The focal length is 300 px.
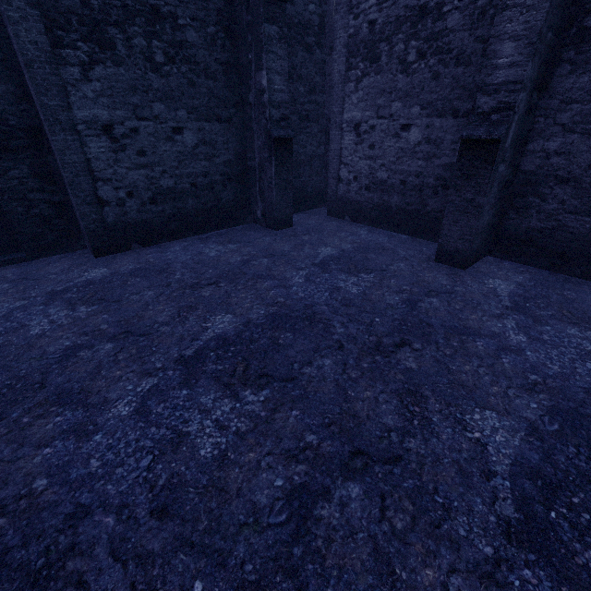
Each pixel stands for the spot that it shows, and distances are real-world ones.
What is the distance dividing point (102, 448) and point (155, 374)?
89cm

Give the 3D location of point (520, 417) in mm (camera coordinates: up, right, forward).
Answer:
(-1148, 2110, 2773)

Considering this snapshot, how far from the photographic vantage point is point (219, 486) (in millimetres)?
2271

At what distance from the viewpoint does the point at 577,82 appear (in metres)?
4.55

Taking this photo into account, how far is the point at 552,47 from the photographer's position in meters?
4.51

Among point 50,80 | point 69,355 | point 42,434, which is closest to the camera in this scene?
point 42,434

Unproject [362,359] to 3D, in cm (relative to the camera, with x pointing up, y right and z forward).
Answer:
(-76, 79, 350)

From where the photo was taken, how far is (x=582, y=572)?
1809 millimetres

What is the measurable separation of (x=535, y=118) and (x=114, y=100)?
25.0 feet

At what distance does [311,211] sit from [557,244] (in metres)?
6.51

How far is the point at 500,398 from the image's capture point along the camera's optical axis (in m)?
2.97

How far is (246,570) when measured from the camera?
1.83 m

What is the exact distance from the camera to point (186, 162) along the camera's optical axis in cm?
693

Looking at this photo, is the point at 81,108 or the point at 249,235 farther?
the point at 249,235

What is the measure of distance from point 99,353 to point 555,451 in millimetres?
4800

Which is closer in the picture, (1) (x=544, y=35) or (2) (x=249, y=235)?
(1) (x=544, y=35)

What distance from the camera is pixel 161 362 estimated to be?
350 cm

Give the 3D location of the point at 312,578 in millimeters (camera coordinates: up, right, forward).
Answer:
(-1721, 104, 1797)

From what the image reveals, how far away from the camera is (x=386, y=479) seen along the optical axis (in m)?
2.30

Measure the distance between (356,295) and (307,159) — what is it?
6149 millimetres

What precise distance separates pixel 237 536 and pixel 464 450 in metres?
1.92

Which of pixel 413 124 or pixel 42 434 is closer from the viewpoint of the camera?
pixel 42 434

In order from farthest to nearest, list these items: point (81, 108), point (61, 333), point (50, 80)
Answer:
point (81, 108)
point (50, 80)
point (61, 333)
